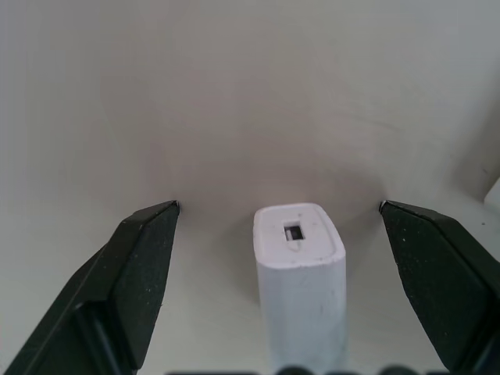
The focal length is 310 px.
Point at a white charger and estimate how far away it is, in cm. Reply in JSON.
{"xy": [299, 250], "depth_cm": 8.3}
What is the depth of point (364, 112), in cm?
9.4
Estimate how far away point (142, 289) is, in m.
0.071
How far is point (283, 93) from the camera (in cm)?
9.2
